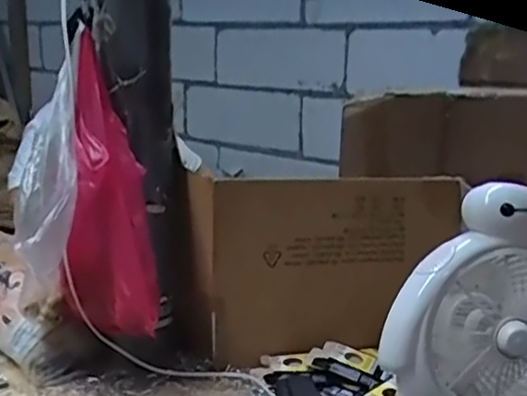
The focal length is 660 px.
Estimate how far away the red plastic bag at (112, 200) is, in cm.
75.2
